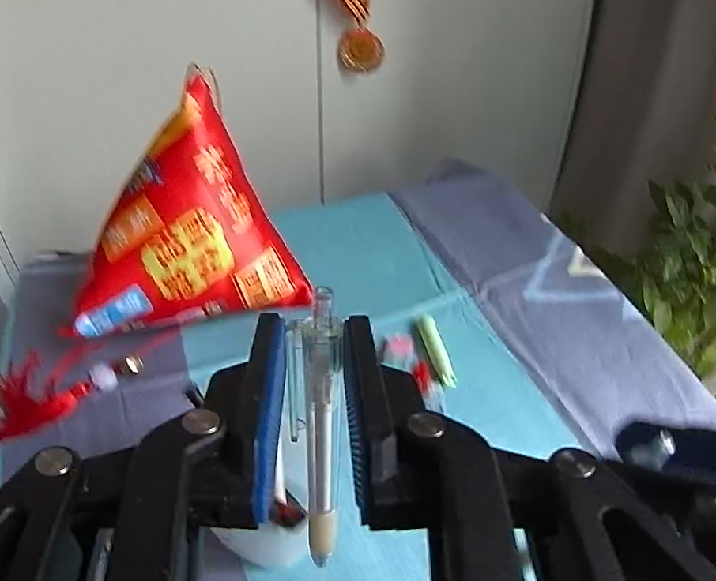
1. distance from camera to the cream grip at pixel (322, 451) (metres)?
0.135m
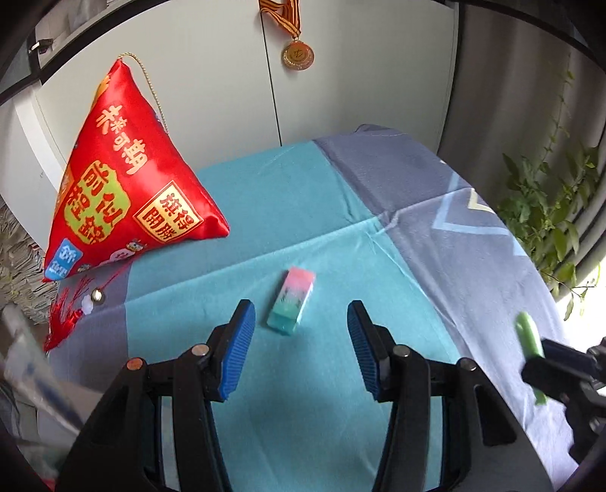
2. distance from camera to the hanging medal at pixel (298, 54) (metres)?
0.335m
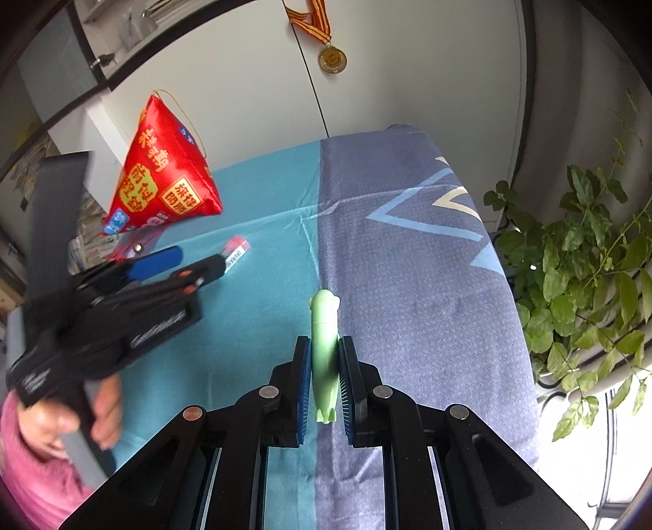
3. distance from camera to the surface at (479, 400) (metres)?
0.122m
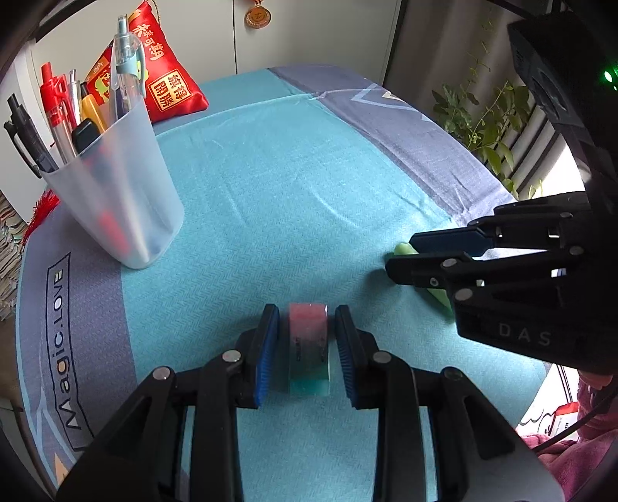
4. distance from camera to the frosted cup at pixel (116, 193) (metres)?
0.085m
